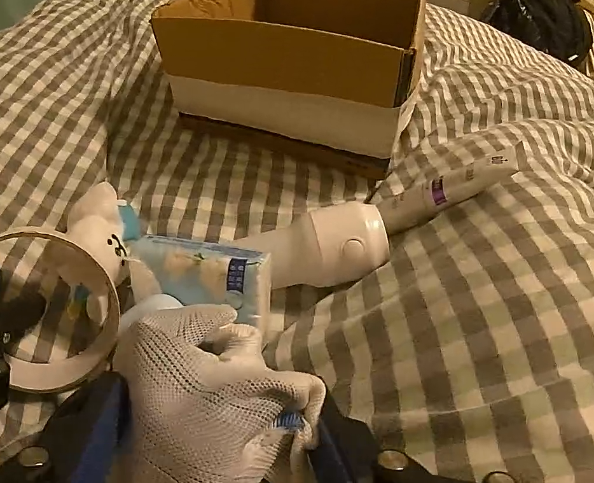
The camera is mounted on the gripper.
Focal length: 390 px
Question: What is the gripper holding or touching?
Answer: A white knitted glove, it seems

Question: What depth would a depth sensor at the camera report for the open cardboard box at (x=277, y=44)? Roughly is fine.
Answer: It's about 22 cm away.

Question: How much distance separates the camera from the white plush toy at (x=103, y=230)? Roughly is fine.
Answer: About 18 cm.

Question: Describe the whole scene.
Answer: A rumpled bedspread with a grey-brown and white check fills the view, with an open, empty-looking cardboard box at the back. In front of it are a white toy with a face, a light blue tissue pack, a white rounded device, a pale tube with a purple band and a roll of tape. A white knitted glove is in the foreground between the dark and blue parts of the gripper.

Question: Find the depth of the point at (x=334, y=249). Roughly is fine.
Answer: Depth: 20 cm.

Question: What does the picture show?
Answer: Several household items, including a tissue pack, a white toy and a roll of tape, lie on a checked bedspread near an open cardboard box.

